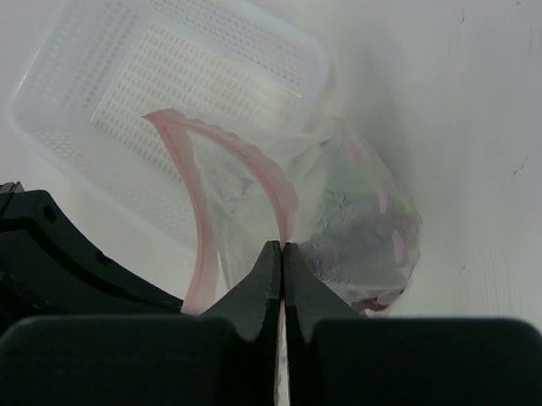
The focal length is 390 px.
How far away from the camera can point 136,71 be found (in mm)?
557

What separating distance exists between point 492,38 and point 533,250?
0.25 meters

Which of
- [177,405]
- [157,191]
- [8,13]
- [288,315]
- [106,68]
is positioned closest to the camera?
[177,405]

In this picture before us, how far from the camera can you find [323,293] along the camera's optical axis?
94 mm

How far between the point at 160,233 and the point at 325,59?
25.0cm

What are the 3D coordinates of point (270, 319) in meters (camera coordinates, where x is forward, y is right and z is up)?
(0.079, 0.000, -0.024)

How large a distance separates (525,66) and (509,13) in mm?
67

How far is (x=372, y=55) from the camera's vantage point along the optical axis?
471 mm

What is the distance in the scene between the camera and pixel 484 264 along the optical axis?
421mm

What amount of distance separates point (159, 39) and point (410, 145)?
37.7 centimetres

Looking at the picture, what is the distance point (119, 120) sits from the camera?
55.8cm

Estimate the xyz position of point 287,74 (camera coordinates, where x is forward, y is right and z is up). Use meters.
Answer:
(0.466, 0.020, 0.156)

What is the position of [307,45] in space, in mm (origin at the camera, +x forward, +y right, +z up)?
(393, 38, 162)

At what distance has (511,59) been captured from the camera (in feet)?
1.41

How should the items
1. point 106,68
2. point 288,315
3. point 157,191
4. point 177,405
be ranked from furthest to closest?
point 106,68 → point 157,191 → point 288,315 → point 177,405

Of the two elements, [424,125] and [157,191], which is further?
[157,191]

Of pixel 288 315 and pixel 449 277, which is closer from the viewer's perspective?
pixel 288 315

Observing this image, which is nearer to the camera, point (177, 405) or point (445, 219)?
point (177, 405)

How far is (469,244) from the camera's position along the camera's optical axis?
0.43 meters

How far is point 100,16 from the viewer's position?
51.4cm

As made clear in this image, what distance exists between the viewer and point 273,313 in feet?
0.28

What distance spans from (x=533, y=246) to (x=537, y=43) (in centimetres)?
23.1

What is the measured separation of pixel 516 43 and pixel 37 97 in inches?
23.25
